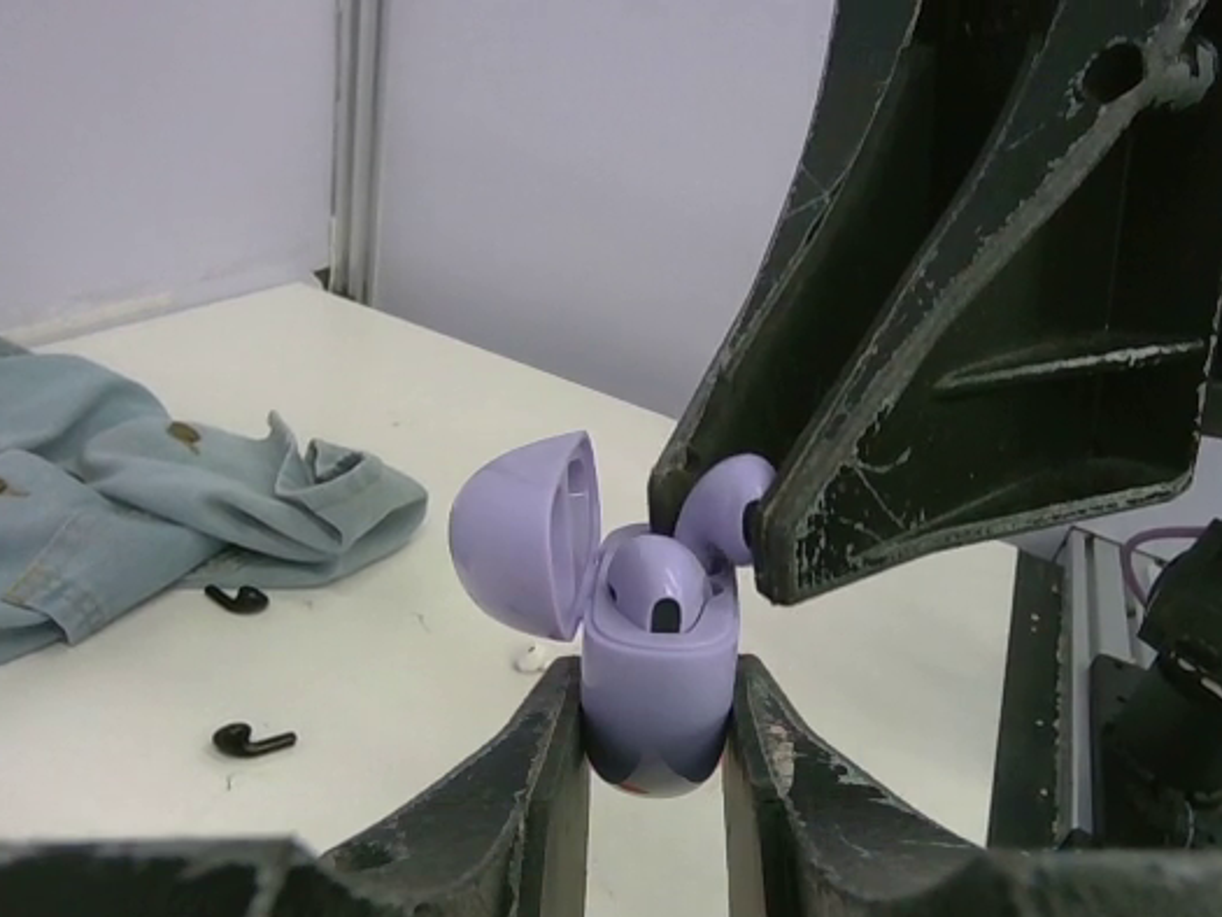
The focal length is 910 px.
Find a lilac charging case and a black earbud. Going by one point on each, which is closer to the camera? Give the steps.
Lilac charging case: at (655, 606), depth ~ 11.1 cm
Black earbud: at (231, 738), depth ~ 37.7 cm
Comparison: 11.1 < 37.7
Closer to the camera: lilac charging case
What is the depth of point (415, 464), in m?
0.618
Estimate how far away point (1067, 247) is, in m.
0.134
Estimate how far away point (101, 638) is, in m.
0.417
